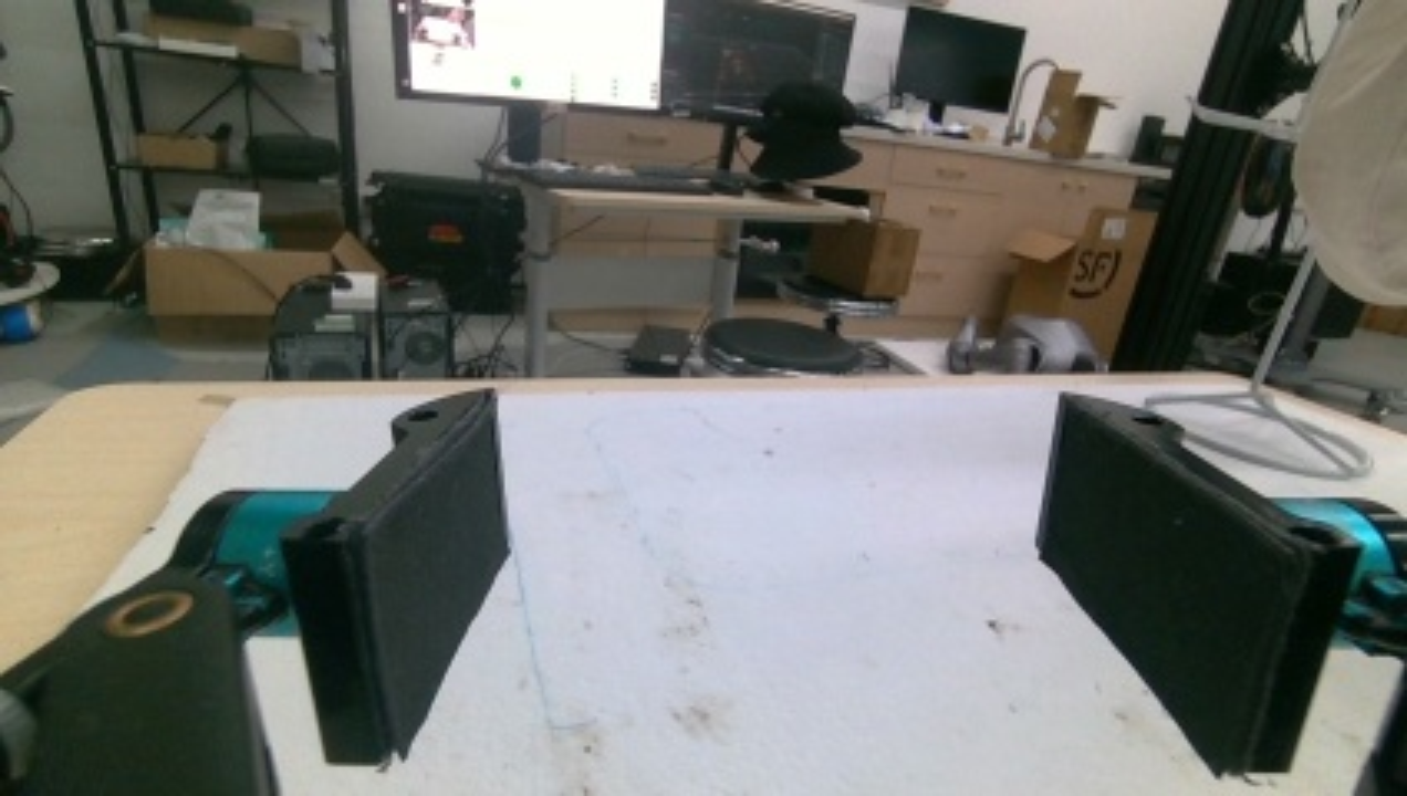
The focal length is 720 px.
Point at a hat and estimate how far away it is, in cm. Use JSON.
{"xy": [808, 107], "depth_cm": 167.1}
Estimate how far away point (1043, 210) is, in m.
3.162
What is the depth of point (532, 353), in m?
1.911
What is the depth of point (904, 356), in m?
2.844
